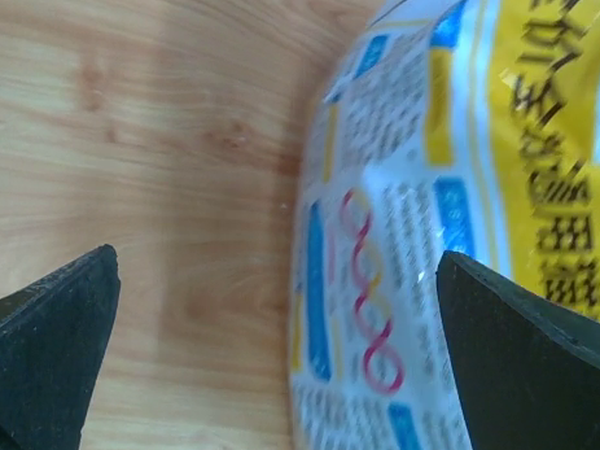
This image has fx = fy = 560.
- What is the true 3D distance from the point at (574, 162) to the point at (141, 209)? Give it in cm. Answer in a sentence.
- Taking depth into account, the point at (574, 162) and the point at (141, 209) are 24.0 cm apart.
- If you measured from the camera, would the point at (141, 209) or the point at (447, 324) be closer? Answer in a sentence.
- Between the point at (447, 324) and the point at (141, 209), the nearer to the camera turns out to be the point at (447, 324).
- So how far is the point at (74, 270) from the point at (447, 324)? Give it in cm. Answer in a sentence.
- distance from the point at (74, 270) to the point at (447, 324) is roughly 9.0 cm
- How far does the point at (591, 75) lie from the point of view of this shot? Give it in cm. Answer in a sentence.
- The z-distance from the camera to the point at (591, 75) is 16.4 cm.
- Depth to the point at (53, 22), please. Give it in cm. Answer in a sentence.
- The distance between the lens and the point at (53, 22) is 31.2 cm.
- Find the real distance, not the image one, between the point at (11, 180) and the point at (53, 22). Give it in cm. Answer in a sentence.
- The distance from the point at (11, 180) to the point at (53, 22) is 9.5 cm.
